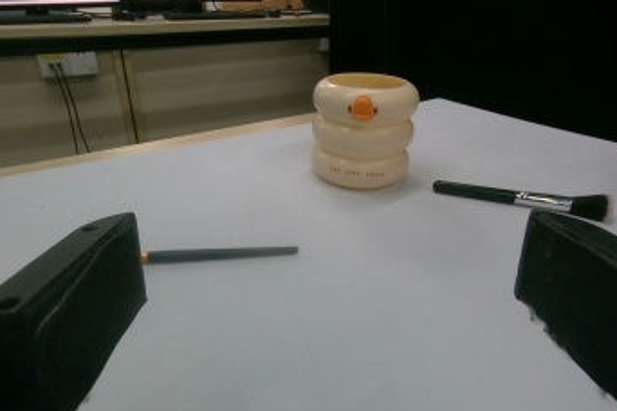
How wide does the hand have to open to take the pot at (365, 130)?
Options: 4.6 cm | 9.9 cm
9.9 cm

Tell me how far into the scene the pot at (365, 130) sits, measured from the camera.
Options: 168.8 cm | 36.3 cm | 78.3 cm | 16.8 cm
36.3 cm

